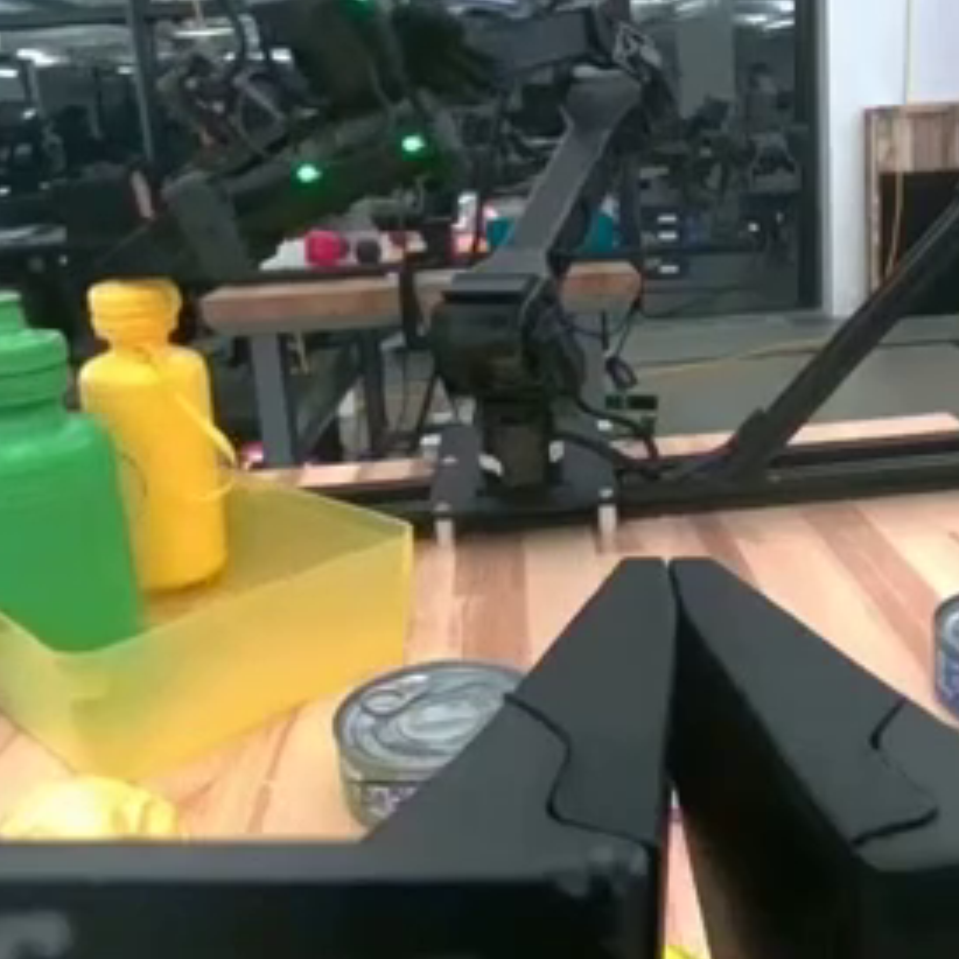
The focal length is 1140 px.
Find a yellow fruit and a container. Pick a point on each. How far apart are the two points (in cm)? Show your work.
Yellow fruit: pixel (85, 806), depth ≈ 36.0 cm
Container: pixel (145, 386), depth ≈ 62.5 cm
Gap across the image ≈ 16.2 cm
Depth gap = 62.5 − 36.0 = 26.5 cm
Distance = √(gap across the image² + depth gap²) = √(16.2² + 26.5²) = 31.1 cm
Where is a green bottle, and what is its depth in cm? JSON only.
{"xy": [36, 467], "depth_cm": 51.5}
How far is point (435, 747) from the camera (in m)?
0.443
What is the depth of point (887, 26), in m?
4.388
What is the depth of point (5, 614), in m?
0.523
